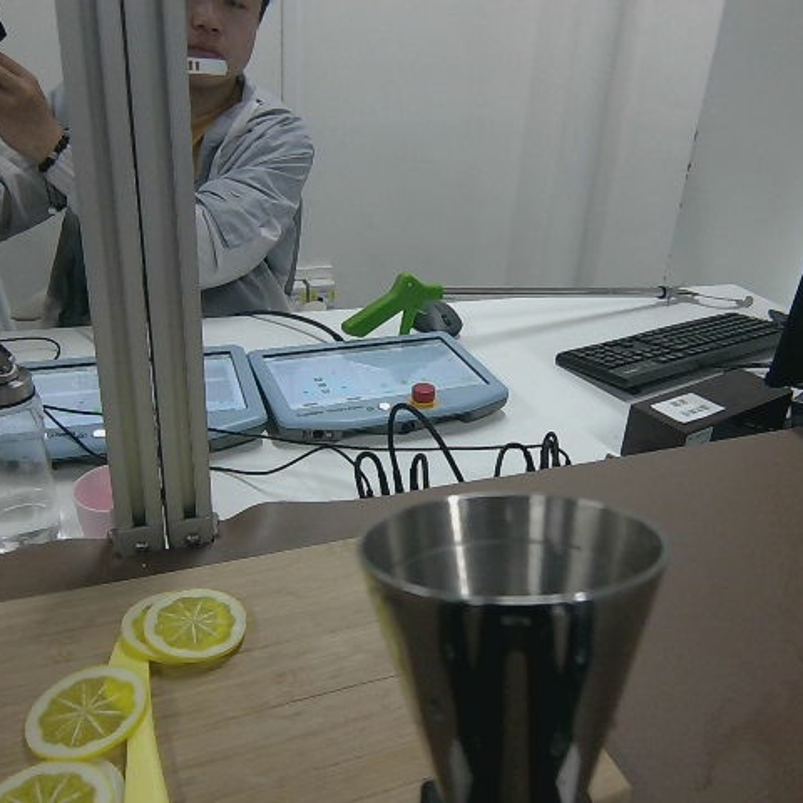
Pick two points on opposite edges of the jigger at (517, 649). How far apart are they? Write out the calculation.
Real size ≈ 3.2 cm
Opposite edges: (392, 649), (634, 649)
Apparent size = 634 − 392 = 242 px
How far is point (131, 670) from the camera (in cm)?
41.9
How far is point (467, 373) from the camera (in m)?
1.044
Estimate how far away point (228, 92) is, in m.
1.268
